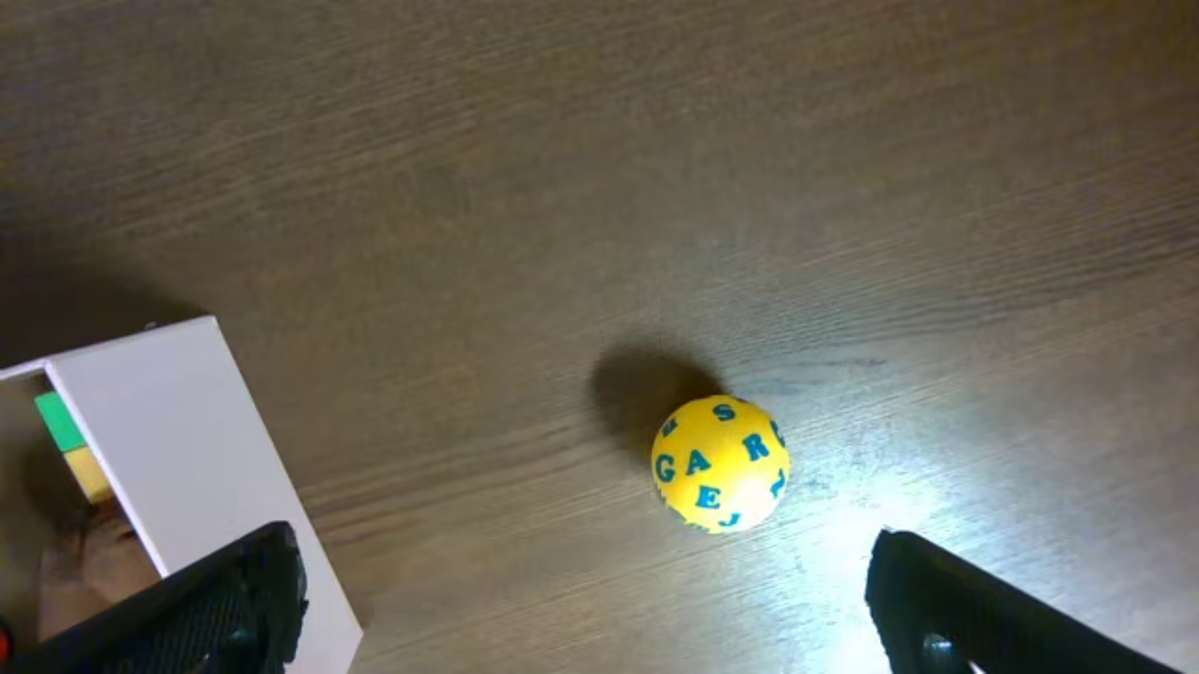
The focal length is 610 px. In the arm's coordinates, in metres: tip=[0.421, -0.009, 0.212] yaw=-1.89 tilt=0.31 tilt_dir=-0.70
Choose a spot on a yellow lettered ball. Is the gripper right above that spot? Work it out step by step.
Yellow lettered ball: pixel (722, 459)
Where the gripper would land: (546, 343)
Error right in the image ≈ 0.074 m
Error up in the image ≈ -0.043 m
Image right, in the arm's axes = (cos(yaw), sin(yaw)) = (cos(-1.89), sin(-1.89)) = (-0.314, -0.949)
Image up, in the arm's axes = (-sin(yaw), cos(yaw)) = (0.949, -0.314)
Move = error right × image right + error up × image up = 0.074 × (-0.314, -0.949) + (-0.043) × (0.949, -0.314) = (-0.064, -0.057) m
Target = tip + move = (0.421, -0.009) + (-0.064, -0.057) = (0.357, -0.066) m
Length of the move = √((-0.064)² + (-0.057)²) = 0.086 m
Lined up (within 0.02 m)? 0.086 ≥ 0.02, so no
